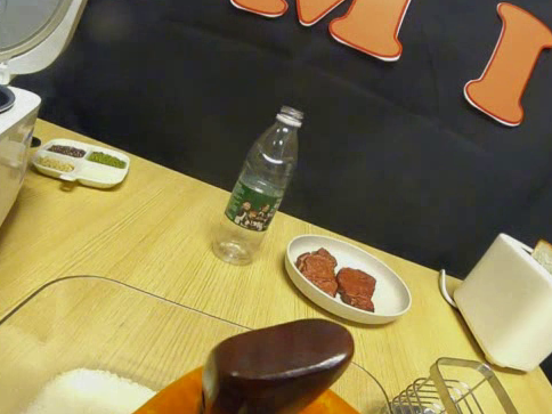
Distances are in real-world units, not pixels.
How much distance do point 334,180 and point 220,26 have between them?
428 millimetres

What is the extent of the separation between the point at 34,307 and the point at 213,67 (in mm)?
611

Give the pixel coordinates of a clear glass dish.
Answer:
[45,323]

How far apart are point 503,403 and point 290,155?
0.362 m

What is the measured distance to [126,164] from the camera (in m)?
0.610

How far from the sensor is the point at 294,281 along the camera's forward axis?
44.0 cm

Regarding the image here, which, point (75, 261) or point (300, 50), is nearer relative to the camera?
point (75, 261)

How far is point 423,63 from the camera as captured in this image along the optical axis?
0.640 m

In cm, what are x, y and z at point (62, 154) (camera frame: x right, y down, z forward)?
(-36.5, -10.3, 54.8)

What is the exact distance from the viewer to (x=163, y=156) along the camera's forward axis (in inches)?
30.46

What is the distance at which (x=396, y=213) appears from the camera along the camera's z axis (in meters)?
0.759

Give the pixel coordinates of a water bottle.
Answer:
(258, 186)

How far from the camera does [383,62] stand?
649 millimetres

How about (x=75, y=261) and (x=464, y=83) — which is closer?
(x=75, y=261)

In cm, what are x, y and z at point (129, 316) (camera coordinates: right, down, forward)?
(-12.8, 11.1, 29.4)

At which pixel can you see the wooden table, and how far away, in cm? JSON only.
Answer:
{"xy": [147, 243], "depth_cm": 43.0}

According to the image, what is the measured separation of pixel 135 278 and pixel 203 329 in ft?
0.317

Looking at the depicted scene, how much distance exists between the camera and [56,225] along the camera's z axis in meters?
0.382

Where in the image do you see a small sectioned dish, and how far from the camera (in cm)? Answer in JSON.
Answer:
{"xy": [81, 162], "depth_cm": 55.0}

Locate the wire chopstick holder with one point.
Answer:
[457,405]

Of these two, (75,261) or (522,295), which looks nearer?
(75,261)

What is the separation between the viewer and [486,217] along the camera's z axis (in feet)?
2.437

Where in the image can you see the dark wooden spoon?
[275, 367]
